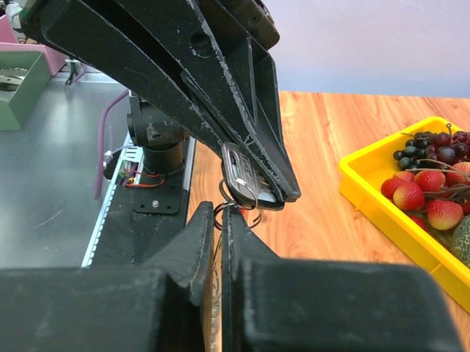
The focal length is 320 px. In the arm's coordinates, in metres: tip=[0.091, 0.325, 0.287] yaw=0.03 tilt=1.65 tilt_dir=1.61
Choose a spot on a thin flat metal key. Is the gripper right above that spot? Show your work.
Thin flat metal key: pixel (241, 176)
Going straight down, the gripper lands: below the picture
Gap right in the picture ≈ 0.014 m
Gap up in the picture ≈ -0.003 m
Picture right, in the arm's axes = (cos(yaw), sin(yaw)) = (cos(0.03), sin(0.03)) = (1.000, 0.030)
Picture up, in the arm's axes = (-sin(yaw), cos(yaw)) = (-0.030, 1.000)
Move = gap right × picture right + gap up × picture up = 0.014 × (1.000, 0.030) + (-0.003) × (-0.030, 1.000) = (0.014, -0.003) m
New position = tip + move = (0.091, 0.325) + (0.014, -0.003) = (0.105, 0.322) m
Length of the move = √(0.014² + (-0.003)²) = 0.014 m
Lined up (within 0.02 m)? 0.014 < 0.02, so yes
